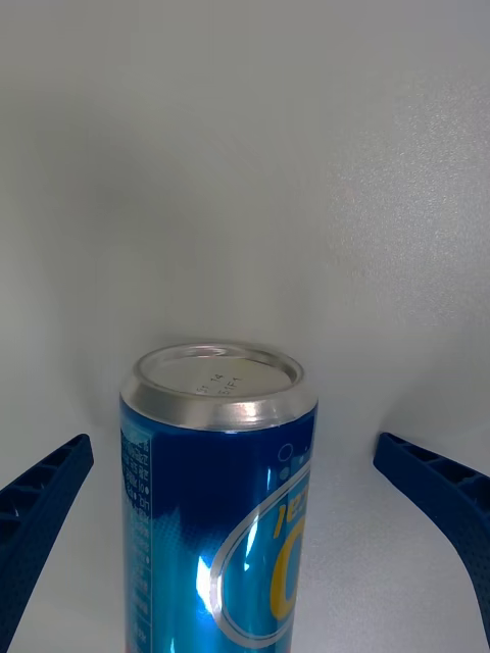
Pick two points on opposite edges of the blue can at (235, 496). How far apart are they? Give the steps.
True size ~ 4.7 cm
Edge pixels: (124, 496), (307, 496)
Apparent size = 307 - 124 = 183 px
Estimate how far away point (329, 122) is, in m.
0.116
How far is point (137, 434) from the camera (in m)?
0.092
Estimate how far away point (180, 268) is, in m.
0.131
